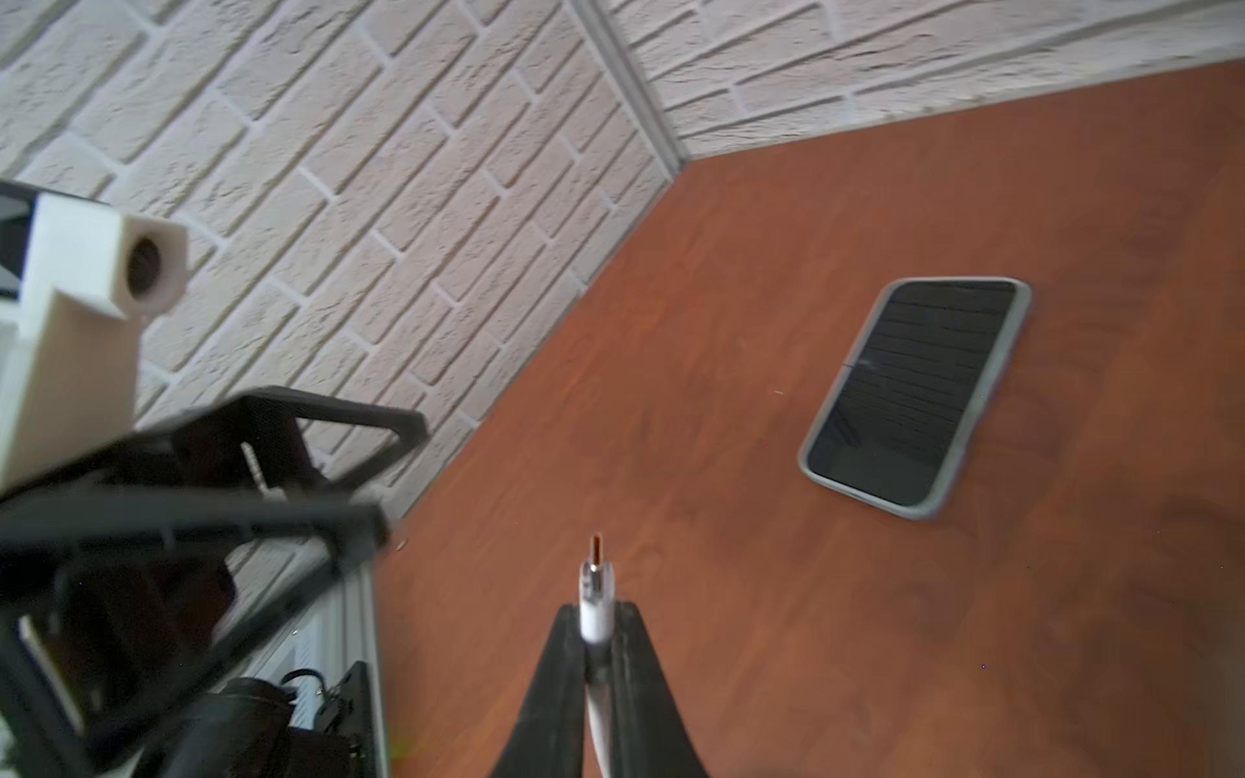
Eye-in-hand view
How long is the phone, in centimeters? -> Maybe 15.5cm.
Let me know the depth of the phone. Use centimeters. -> It's 26.9cm away.
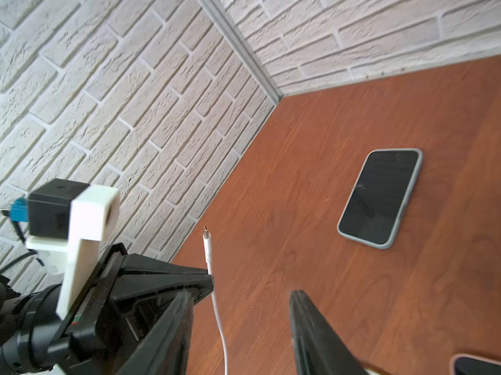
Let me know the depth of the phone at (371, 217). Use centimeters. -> It's 30.6cm away.
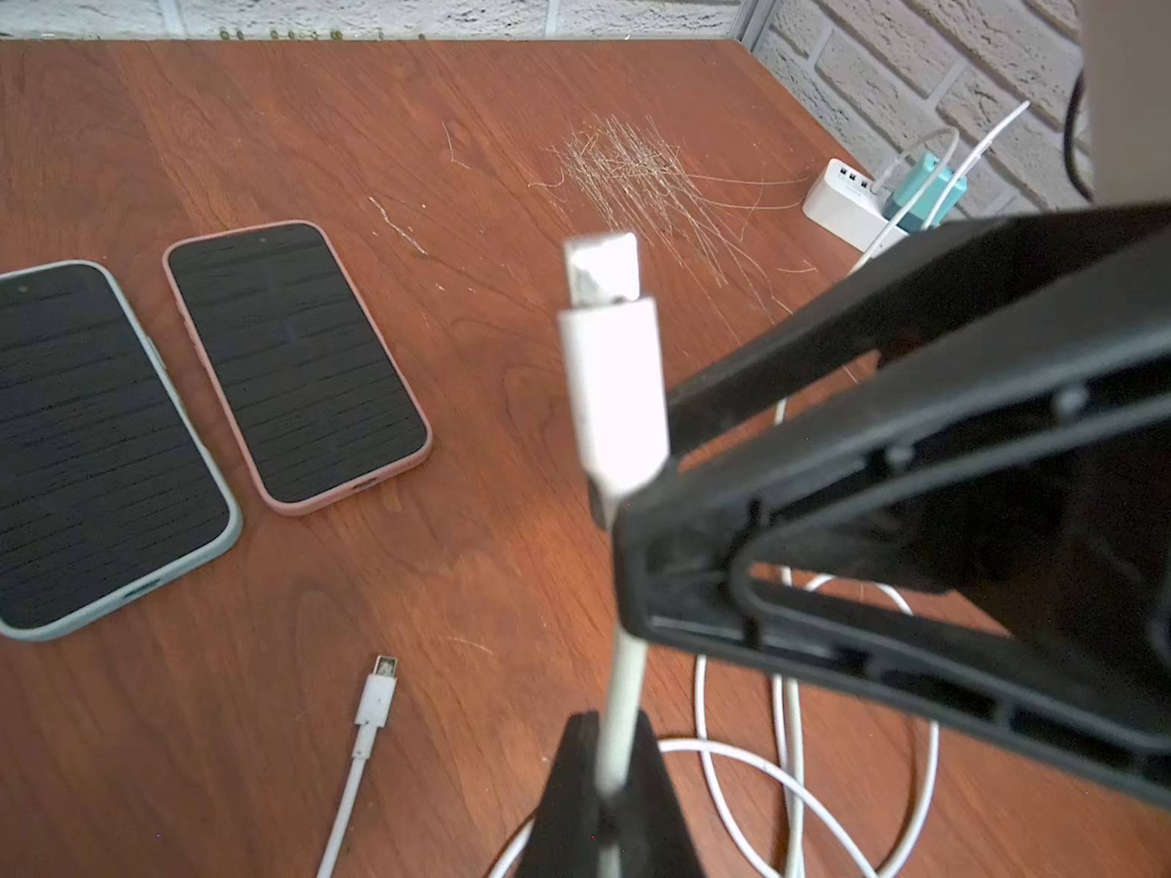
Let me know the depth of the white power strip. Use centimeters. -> It's 44.1cm away.
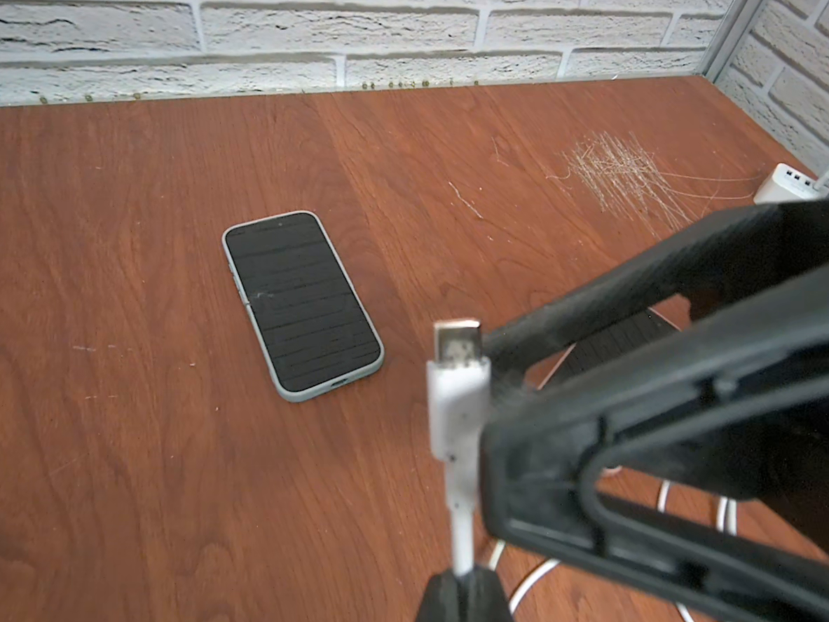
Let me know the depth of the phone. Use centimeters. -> It's 32.1cm away.
